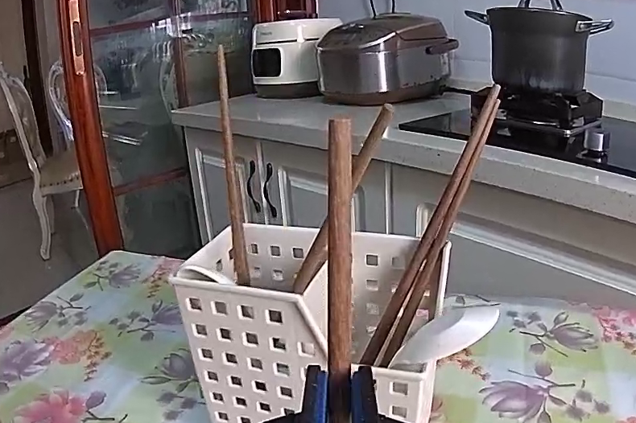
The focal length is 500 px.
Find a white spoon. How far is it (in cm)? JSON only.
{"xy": [456, 327], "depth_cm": 25.1}
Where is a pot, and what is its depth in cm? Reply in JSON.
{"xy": [537, 44], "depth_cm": 77.4}
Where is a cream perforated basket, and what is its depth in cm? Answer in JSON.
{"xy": [255, 338], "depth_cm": 27.7}
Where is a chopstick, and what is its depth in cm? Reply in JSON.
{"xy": [456, 186], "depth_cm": 28.9}
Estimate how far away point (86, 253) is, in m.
2.486
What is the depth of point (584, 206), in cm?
59.0
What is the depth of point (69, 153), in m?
2.585
